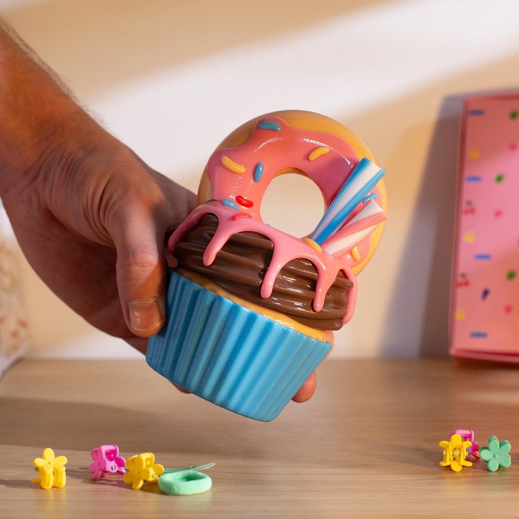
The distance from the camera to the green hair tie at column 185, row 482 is 48.7 centimeters.
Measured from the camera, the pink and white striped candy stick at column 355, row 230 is 51.5 centimeters away.
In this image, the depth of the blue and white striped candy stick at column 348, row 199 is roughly 52.0 centimeters.
